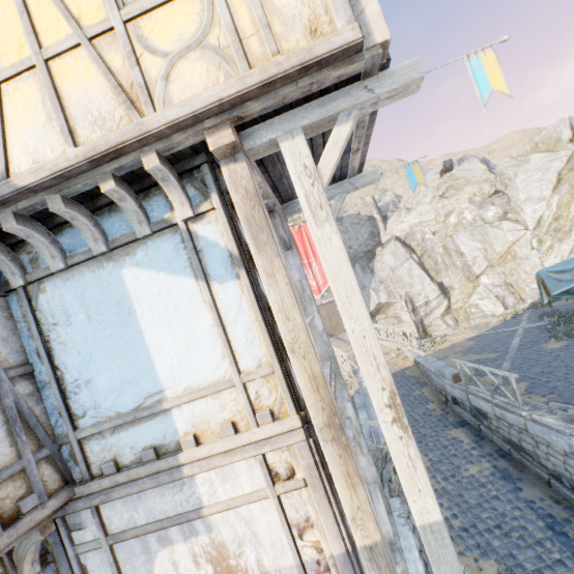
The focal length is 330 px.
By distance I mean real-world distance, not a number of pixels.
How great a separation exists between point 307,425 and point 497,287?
107ft

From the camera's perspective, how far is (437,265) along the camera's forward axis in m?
36.4

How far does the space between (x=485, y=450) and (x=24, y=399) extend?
1247 cm

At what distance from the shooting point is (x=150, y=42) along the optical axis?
2.98 m

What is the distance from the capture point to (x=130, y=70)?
3.01 m

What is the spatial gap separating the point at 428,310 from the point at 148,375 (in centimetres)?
3589

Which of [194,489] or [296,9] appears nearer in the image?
[296,9]

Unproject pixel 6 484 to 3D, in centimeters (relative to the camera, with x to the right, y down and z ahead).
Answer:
(-263, 186, 313)

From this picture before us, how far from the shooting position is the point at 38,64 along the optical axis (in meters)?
3.08

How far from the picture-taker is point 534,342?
14176 mm

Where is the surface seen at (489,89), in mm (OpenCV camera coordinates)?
(1898, -1837, 3116)

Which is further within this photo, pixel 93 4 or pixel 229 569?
pixel 229 569

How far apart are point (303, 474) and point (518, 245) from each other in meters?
32.9

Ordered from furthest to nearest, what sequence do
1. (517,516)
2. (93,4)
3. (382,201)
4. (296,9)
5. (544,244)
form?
(382,201) > (544,244) > (517,516) > (93,4) > (296,9)

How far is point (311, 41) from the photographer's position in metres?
2.79

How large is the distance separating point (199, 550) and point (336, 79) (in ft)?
16.0

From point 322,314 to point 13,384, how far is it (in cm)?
3531

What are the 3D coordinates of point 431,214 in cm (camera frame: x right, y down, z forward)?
(1654, -813, 3768)

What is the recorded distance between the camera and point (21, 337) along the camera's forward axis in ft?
12.4

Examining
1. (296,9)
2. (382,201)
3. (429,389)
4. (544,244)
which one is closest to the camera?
(296,9)

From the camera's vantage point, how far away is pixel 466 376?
13133mm

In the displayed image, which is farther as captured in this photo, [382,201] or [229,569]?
[382,201]

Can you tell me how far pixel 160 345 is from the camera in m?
3.57
